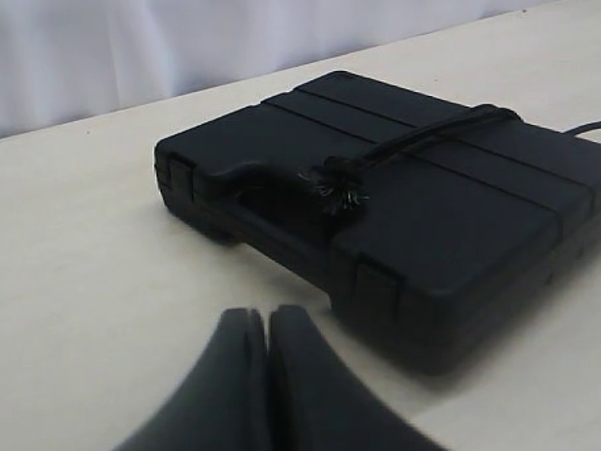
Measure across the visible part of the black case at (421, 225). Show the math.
True size ≈ 29.4 cm
Opposite edges: (161, 192), (590, 247)
Size in the image = √((590 − 161)² + (247 − 192)²) = 433 px
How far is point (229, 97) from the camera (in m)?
0.693
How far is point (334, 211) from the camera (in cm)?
37.6
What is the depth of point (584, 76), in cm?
67.6
